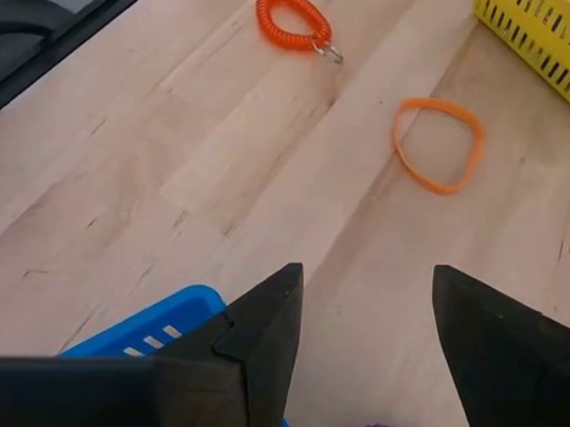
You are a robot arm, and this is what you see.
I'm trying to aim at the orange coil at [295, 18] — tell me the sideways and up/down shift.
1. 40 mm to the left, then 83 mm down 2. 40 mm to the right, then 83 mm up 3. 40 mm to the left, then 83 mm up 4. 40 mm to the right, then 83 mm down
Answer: 3. 40 mm to the left, then 83 mm up
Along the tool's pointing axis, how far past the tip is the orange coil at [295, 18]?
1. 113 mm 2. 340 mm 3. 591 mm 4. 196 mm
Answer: 4. 196 mm
